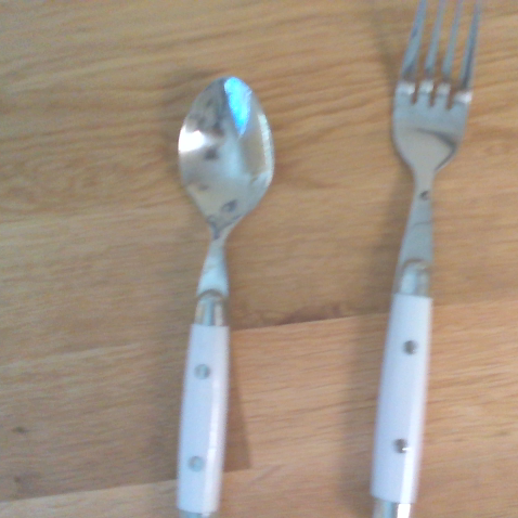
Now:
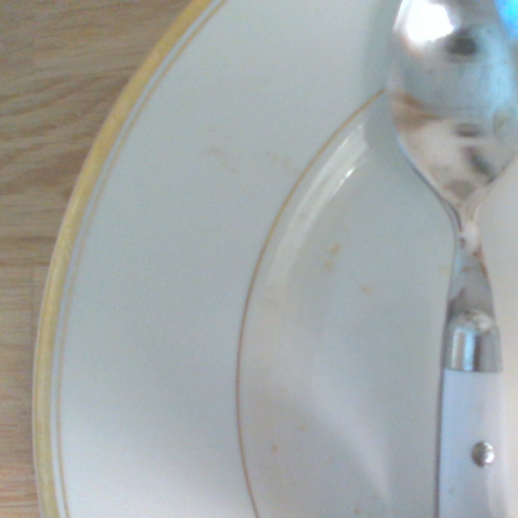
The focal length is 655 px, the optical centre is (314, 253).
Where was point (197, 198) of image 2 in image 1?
out of view
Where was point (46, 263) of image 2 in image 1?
out of view
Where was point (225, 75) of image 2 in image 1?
out of view
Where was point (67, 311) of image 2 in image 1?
out of view
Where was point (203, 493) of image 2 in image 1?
out of view
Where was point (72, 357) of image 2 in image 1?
out of view
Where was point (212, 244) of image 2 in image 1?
out of view
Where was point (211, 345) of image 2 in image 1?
out of view
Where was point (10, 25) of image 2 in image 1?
out of view
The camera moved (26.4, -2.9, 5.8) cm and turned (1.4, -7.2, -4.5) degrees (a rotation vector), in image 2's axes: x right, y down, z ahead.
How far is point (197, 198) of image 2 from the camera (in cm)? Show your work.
Match in image 1: out of view, so can't triangulate
Depth by eye: about 15.5 cm
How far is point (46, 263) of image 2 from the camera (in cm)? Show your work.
Match in image 1: out of view, so can't triangulate
Depth by eye: about 17.5 cm
